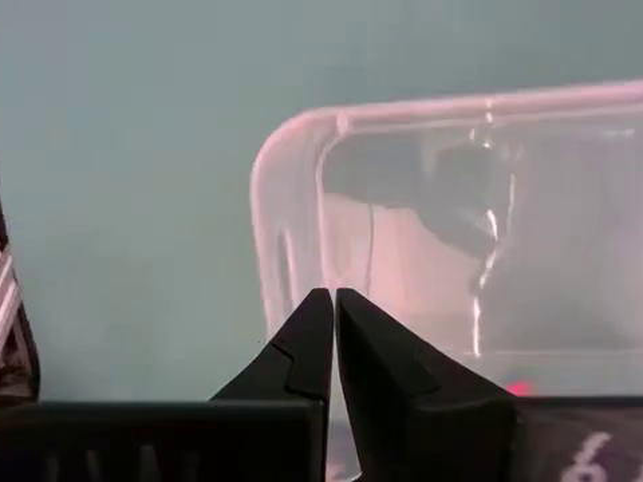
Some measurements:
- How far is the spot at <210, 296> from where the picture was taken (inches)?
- 9.4 inches or so.
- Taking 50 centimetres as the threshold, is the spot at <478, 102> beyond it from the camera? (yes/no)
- No.
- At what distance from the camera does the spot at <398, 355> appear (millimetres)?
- Its depth is about 72 millimetres.
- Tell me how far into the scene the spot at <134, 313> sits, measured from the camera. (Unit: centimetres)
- Somewhere near 24.8 centimetres.
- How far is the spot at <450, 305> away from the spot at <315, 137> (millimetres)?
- Roughly 107 millimetres in a straight line.
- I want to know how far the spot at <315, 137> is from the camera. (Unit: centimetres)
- Around 20.8 centimetres.
